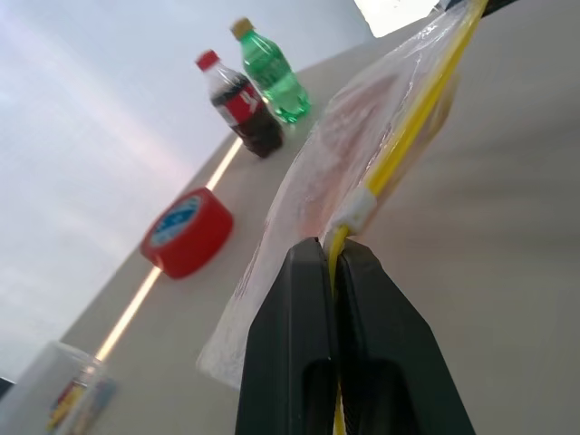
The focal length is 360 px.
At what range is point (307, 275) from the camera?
0.074 m

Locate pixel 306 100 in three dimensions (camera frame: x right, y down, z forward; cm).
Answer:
(2.5, -18.9, 56.3)

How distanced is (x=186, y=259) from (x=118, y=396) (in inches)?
6.00

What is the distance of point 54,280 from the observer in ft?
2.208

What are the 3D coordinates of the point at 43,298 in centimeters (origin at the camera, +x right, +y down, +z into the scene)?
(-46.1, 14.6, 66.2)

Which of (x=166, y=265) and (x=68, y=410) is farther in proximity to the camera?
(x=166, y=265)

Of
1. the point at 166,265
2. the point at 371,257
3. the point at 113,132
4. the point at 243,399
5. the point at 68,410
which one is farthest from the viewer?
the point at 113,132

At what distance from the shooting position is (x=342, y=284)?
0.076 m

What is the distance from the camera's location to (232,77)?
47.8 centimetres

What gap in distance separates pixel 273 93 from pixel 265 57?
0.168ft

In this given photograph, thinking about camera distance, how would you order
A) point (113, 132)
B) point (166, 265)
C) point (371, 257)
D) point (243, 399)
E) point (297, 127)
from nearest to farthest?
point (243, 399) → point (371, 257) → point (166, 265) → point (297, 127) → point (113, 132)

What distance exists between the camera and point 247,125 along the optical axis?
49.8cm

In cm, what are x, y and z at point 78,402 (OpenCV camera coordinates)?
(-19.8, 17.1, 33.2)

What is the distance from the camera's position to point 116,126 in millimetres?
730

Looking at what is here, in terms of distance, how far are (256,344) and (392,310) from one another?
2.6cm

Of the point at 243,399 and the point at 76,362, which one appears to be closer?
the point at 243,399

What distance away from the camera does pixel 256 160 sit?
54.6 centimetres

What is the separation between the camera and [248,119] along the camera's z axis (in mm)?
494

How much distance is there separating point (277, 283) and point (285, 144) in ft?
1.539

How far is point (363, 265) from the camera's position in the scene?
77mm

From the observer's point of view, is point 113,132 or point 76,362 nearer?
point 76,362

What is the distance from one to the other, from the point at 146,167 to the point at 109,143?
92 millimetres

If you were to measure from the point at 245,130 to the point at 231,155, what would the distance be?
0.126m
